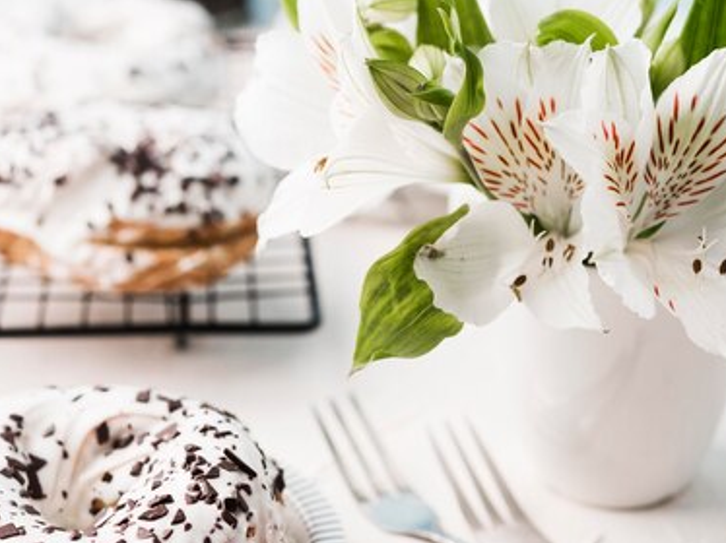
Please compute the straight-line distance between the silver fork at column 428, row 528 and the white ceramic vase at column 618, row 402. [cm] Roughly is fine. Roughly 8 cm
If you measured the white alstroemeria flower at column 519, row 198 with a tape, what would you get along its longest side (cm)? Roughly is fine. Roughly 8 cm
